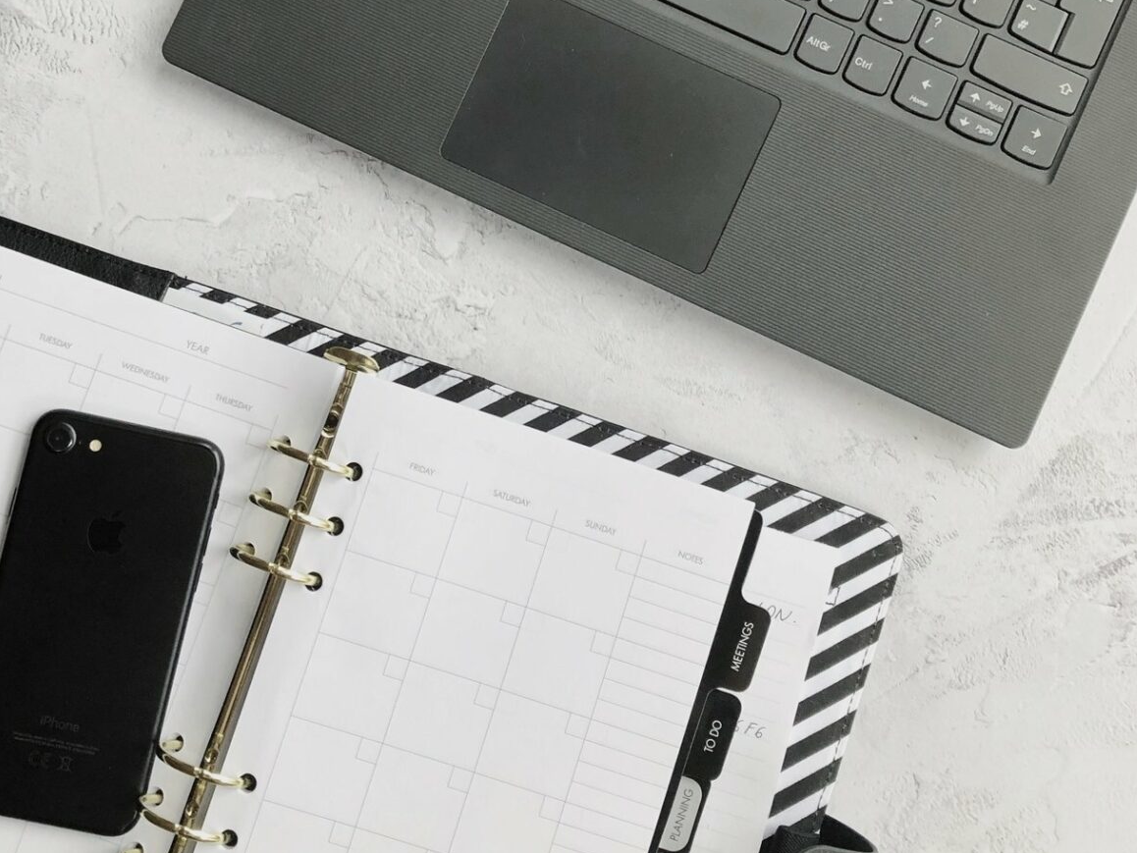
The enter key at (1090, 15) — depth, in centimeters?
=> 64.1 cm
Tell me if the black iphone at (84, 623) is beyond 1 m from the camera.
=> nope
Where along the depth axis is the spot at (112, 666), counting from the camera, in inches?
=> 24.0 in
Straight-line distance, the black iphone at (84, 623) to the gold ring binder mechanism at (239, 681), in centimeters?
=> 5.7 cm
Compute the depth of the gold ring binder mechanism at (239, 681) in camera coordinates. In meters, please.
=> 0.609 m
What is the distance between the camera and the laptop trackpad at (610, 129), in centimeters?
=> 64.2 cm
